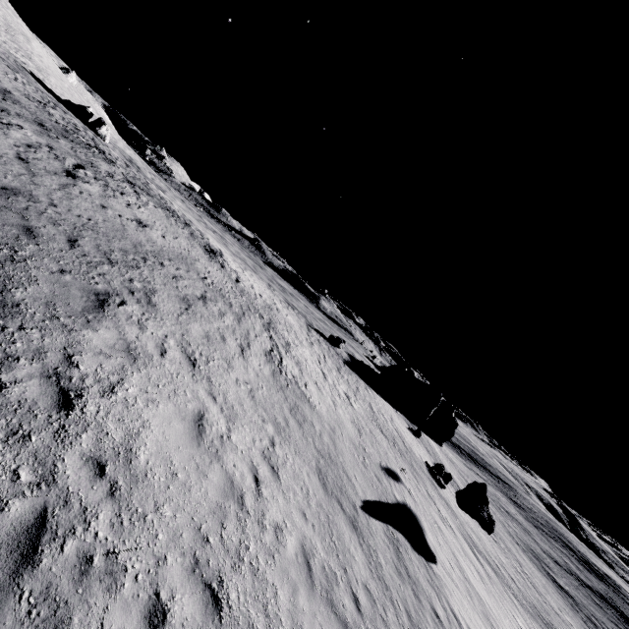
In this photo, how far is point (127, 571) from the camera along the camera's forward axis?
14.7 ft

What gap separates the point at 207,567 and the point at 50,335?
5.28 metres

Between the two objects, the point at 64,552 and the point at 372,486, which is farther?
the point at 372,486

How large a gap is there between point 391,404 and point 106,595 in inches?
1723

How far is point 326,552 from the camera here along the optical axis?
850cm

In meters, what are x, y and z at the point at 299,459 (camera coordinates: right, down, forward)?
(-0.54, 5.14, 11.15)

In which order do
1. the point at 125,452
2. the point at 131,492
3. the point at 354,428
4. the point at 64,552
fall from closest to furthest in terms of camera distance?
the point at 64,552, the point at 131,492, the point at 125,452, the point at 354,428

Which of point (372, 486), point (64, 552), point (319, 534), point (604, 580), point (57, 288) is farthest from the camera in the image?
point (604, 580)

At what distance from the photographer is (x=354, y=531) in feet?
35.2

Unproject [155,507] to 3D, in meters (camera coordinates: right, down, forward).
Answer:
(-2.77, 3.37, 5.50)

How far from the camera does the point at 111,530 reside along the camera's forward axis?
4715 millimetres

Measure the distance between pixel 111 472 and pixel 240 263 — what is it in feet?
102

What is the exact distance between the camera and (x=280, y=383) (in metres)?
14.8

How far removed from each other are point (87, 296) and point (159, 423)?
381 cm

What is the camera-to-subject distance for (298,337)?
2561 centimetres

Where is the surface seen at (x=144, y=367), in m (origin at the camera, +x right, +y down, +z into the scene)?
(-4.18, 1.30, 7.75)

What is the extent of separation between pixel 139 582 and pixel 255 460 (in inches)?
173

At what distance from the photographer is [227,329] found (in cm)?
1388

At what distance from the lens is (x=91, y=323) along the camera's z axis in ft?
24.1

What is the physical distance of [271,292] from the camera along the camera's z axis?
35750mm

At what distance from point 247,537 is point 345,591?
3504 millimetres

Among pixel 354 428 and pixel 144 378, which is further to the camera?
pixel 354 428

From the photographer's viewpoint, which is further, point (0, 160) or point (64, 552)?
point (0, 160)
